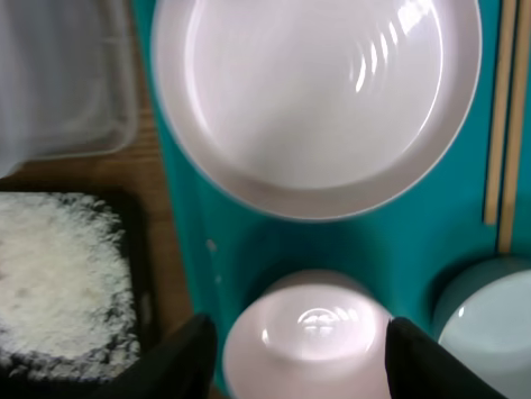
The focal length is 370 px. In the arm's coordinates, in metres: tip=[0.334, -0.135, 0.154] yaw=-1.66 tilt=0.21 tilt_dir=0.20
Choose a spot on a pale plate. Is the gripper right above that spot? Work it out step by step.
Pale plate: at (316, 89)
Going straight down, the gripper lands at: (315, 197)
Error right in the image ~ -0.001 m
Error up in the image ~ 0.068 m
Image right, in the arm's axes = (cos(yaw), sin(yaw)) = (cos(-1.66), sin(-1.66)) = (-0.089, -0.996)
Image up, in the arm's axes = (-sin(yaw), cos(yaw)) = (0.996, -0.089)
Move = error right * image right + error up * image up = -0.001 * (-0.089, -0.996) + 0.068 * (0.996, -0.089) = (0.068, -0.005) m
Goal = tip + move = (0.334, -0.135) + (0.068, -0.005) = (0.402, -0.140) m
Length of the move = sqrt(0.068**2 + (-0.005)**2) = 0.068 m
Lined up (within 0.02 m)? 0.068 >= 0.02, so no
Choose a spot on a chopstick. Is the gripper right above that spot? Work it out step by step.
Chopstick: at (524, 20)
Going straight down, the gripper lands at: (315, 197)
Error right in the image ~ 0.120 m
Error up in the image ~ 0.108 m
Image right, in the arm's axes = (cos(yaw), sin(yaw)) = (cos(-1.66), sin(-1.66)) = (-0.089, -0.996)
Image up, in the arm's axes = (-sin(yaw), cos(yaw)) = (0.996, -0.089)
Move = error right * image right + error up * image up = 0.120 * (-0.089, -0.996) + 0.108 * (0.996, -0.089) = (0.097, -0.129) m
Goal = tip + move = (0.334, -0.135) + (0.097, -0.129) = (0.431, -0.264) m
Length of the move = sqrt(0.097**2 + (-0.129)**2) = 0.161 m
Lined up (within 0.02 m)? 0.161 >= 0.02, so no
